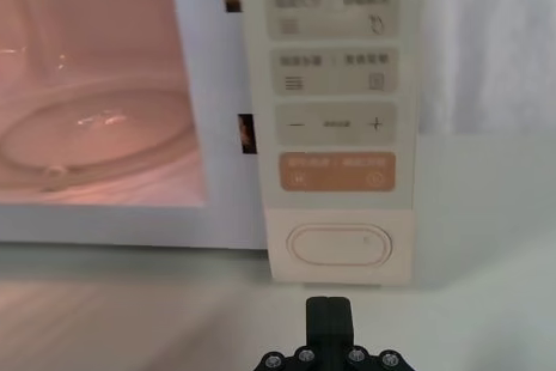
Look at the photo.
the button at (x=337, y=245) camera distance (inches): 10.7
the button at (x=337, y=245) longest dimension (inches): 2.4
